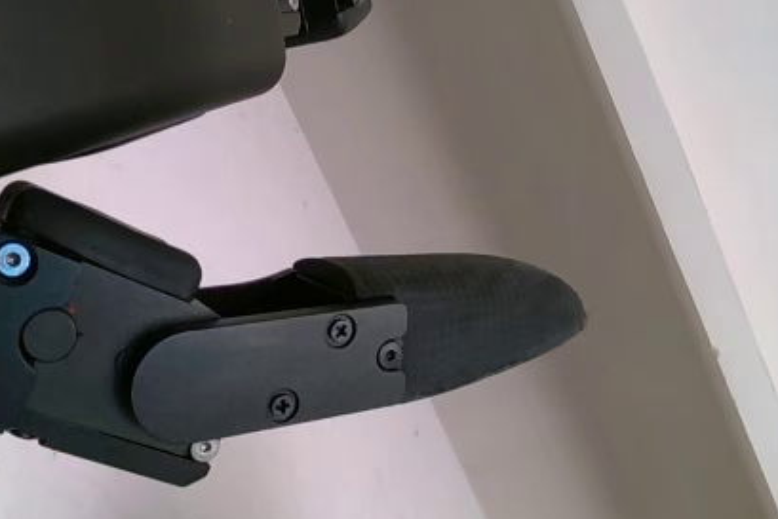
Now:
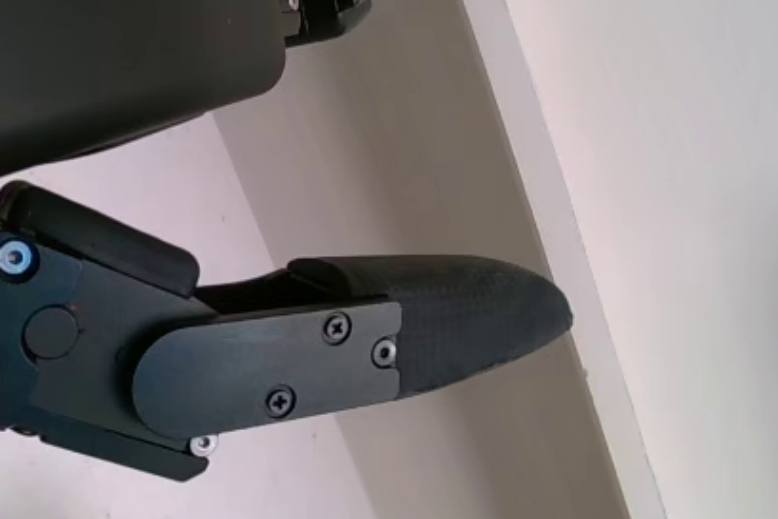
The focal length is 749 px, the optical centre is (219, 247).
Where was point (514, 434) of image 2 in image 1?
[633, 421]
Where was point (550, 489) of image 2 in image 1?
[678, 481]
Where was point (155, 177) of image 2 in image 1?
[224, 161]
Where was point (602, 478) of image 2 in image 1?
[739, 466]
